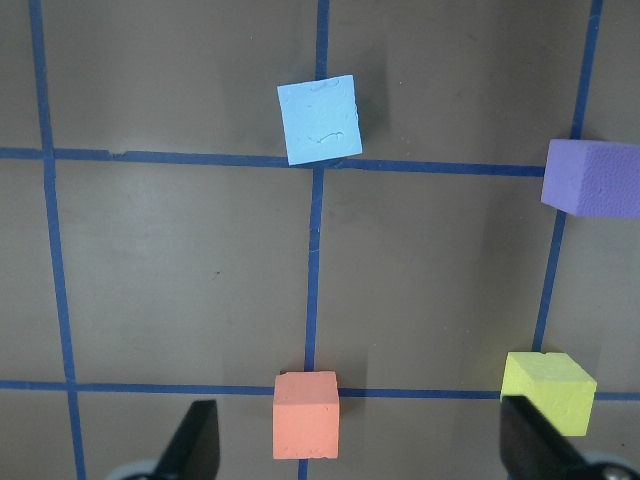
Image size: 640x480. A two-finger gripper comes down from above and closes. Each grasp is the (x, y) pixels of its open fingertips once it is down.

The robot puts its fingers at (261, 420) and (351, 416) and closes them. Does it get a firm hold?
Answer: Yes

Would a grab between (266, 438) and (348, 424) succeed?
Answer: Yes

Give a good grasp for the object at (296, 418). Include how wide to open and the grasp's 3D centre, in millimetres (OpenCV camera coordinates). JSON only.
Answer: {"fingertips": [[265, 412], [347, 411]], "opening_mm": 81, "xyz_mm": [-19, 173, 457]}

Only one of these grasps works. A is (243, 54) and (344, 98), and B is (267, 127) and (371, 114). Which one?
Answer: B

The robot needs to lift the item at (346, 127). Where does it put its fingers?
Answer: [[272, 128], [366, 112]]

